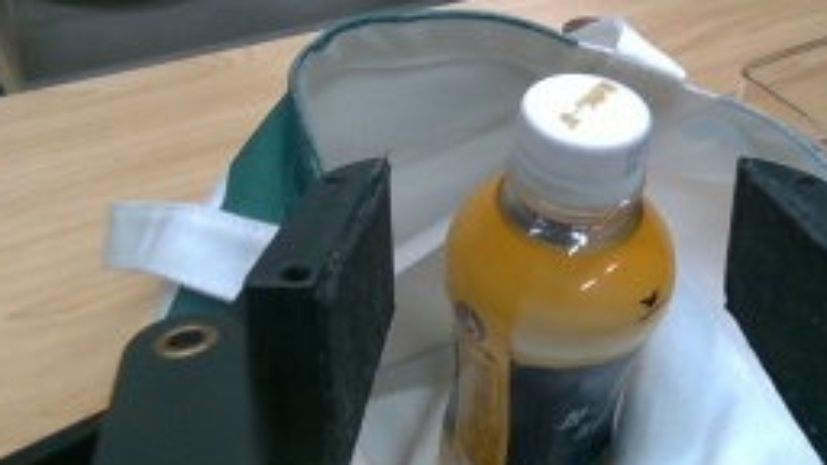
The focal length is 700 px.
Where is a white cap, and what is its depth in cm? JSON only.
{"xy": [583, 137], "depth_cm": 14.7}
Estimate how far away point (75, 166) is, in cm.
37.5
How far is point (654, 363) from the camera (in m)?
0.23
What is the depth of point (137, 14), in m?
1.67
